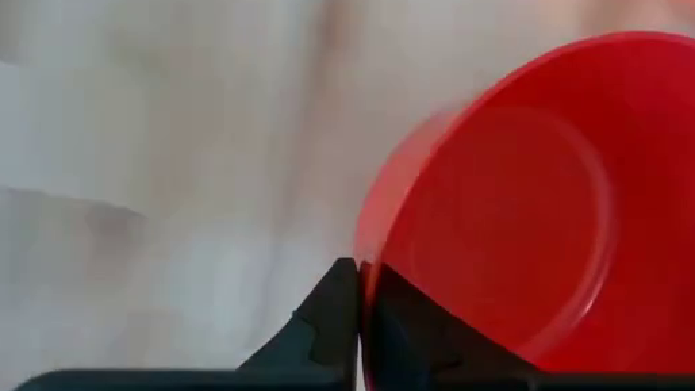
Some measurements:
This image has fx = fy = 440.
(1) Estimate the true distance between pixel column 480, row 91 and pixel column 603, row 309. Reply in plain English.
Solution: 87 mm or so.
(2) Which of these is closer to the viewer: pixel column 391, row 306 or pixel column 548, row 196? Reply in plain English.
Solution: Pixel column 391, row 306 sits closer.
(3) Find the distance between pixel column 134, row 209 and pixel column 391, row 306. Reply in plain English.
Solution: Straight line: 109 mm.
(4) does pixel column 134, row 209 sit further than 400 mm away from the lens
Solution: no
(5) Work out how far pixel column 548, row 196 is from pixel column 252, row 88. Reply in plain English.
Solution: 104 mm or so.
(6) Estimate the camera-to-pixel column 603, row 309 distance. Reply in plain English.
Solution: Maybe 151 mm.
